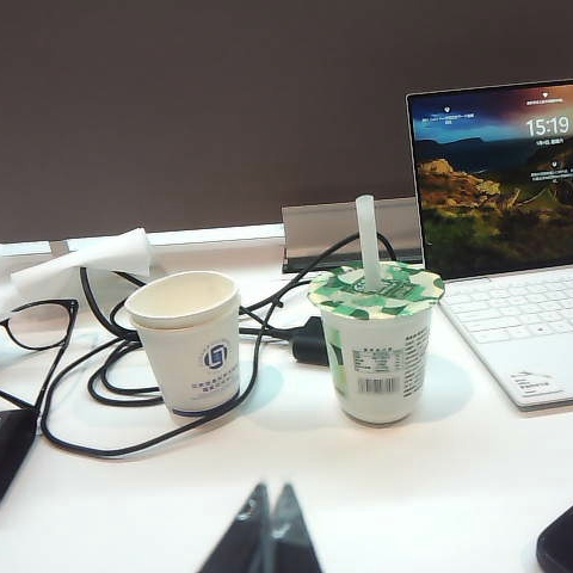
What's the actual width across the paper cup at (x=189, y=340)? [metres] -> 0.064
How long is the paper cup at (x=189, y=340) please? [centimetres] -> 9.9
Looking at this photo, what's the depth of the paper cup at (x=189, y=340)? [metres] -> 0.352
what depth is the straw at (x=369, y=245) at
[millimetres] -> 342
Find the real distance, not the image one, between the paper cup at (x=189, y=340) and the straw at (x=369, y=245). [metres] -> 0.132
